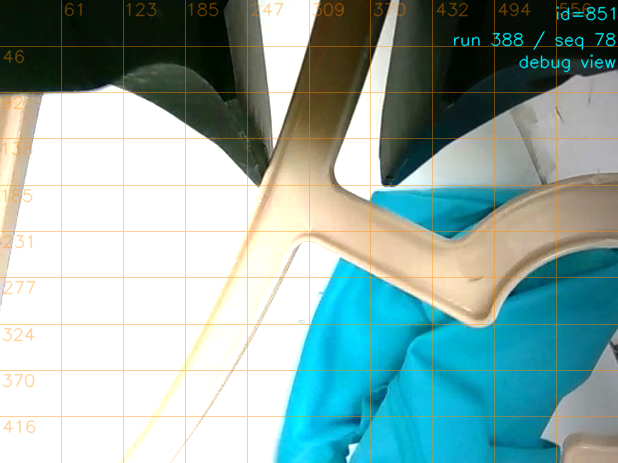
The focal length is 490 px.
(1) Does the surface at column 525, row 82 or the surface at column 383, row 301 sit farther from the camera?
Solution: The surface at column 383, row 301 is the farther one.
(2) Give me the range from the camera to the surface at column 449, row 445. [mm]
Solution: The depth is 294mm.
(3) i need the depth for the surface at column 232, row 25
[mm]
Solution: Roughly 70mm.
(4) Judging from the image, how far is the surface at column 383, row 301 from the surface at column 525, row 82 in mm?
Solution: I get 291mm.
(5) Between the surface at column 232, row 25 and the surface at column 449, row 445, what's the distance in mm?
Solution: Close to 293mm.
